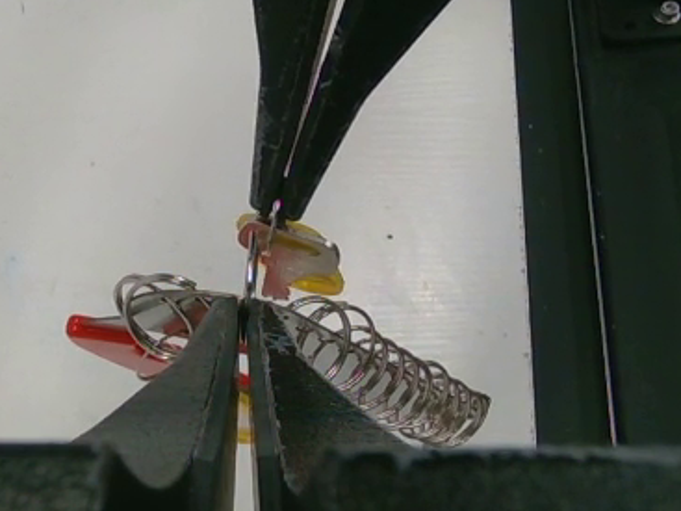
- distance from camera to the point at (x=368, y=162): 43.0 centimeters
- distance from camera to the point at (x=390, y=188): 42.1 centimeters
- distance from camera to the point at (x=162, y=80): 47.0 centimeters
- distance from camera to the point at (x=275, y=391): 9.6 centimeters
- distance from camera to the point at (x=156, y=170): 44.3 centimeters
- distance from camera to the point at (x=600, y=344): 38.2 centimeters
